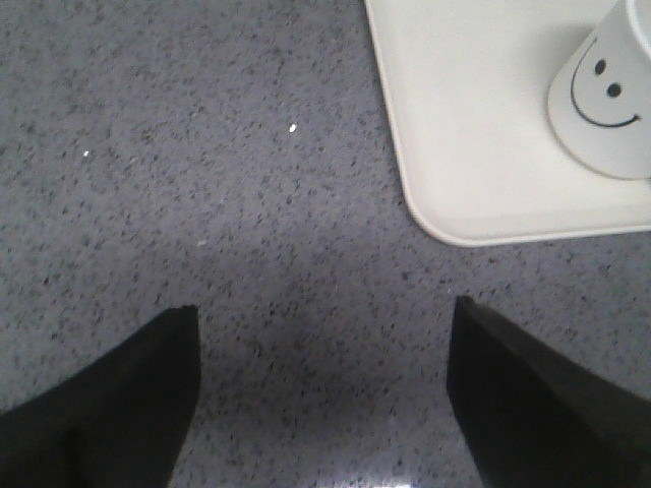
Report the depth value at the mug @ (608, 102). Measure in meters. Maybe 0.257 meters.
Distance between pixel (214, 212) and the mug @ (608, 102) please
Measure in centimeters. ~21.2 centimeters
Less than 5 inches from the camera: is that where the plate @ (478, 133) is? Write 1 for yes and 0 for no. 0
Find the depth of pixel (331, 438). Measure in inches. Pixel (331, 438) sits about 9.2 inches away.
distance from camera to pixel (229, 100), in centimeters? It's 29.0 centimeters away.
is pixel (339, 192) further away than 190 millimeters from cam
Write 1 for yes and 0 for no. 1
